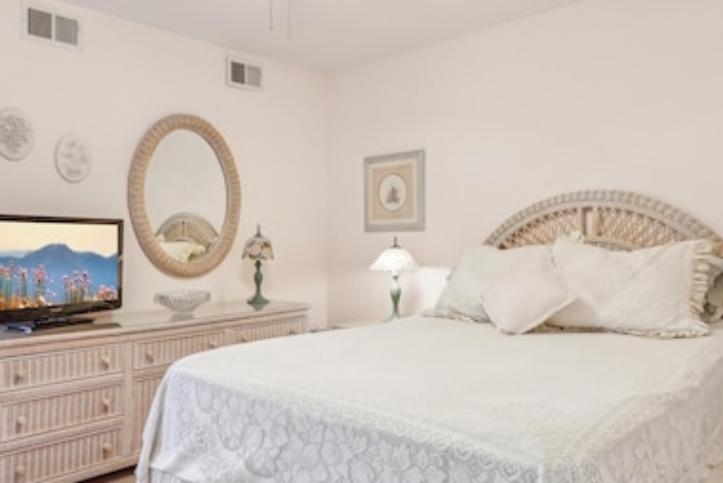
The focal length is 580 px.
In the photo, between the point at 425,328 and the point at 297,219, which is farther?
the point at 297,219

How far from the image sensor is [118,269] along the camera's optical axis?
3.32m

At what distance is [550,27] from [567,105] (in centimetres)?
50

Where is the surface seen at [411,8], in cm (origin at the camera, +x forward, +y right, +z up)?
(342, 30, 138)

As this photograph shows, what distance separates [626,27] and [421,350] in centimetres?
225

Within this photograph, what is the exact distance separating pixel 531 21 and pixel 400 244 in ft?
5.66

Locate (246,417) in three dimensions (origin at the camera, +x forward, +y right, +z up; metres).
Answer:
(1.79, -0.35, -0.54)

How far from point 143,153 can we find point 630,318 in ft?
9.59

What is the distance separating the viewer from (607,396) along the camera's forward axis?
5.14 ft

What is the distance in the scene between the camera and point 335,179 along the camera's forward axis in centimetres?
478

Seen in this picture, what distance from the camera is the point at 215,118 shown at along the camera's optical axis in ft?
13.4

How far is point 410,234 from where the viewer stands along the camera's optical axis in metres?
4.21

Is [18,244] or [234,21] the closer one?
[18,244]

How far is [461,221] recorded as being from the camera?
3936 millimetres

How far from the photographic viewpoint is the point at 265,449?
1724 mm

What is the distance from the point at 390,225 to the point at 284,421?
9.05 feet

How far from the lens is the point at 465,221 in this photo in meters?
3.92

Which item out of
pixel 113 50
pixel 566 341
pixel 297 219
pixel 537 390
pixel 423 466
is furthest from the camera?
pixel 297 219

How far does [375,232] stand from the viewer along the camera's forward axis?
445 centimetres

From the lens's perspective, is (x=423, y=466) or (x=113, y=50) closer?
(x=423, y=466)

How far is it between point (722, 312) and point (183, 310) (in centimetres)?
287

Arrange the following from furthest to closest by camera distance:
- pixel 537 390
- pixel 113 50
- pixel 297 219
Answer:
pixel 297 219
pixel 113 50
pixel 537 390

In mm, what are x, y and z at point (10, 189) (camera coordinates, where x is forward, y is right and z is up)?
(3155, -1885, 281)
